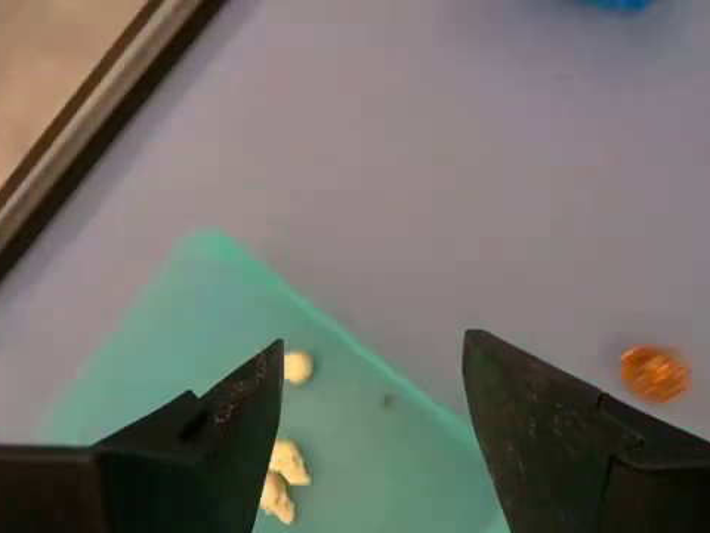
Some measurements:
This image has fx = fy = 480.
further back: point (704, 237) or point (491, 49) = point (491, 49)
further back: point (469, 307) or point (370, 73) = point (370, 73)
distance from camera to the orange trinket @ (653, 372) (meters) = 0.209
